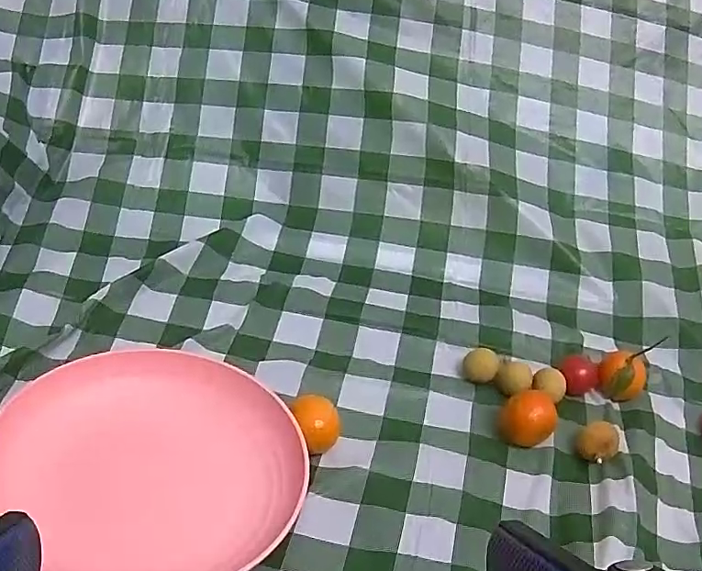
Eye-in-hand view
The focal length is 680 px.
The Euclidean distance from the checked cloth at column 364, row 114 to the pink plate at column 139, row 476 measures 395 mm.
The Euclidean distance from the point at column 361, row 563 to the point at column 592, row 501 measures 160 mm.
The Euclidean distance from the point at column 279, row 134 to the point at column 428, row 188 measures 149 mm.
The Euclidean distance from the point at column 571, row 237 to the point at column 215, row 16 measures 401 mm.
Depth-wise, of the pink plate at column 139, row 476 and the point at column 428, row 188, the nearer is the pink plate at column 139, row 476.
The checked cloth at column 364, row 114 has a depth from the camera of 633 mm.
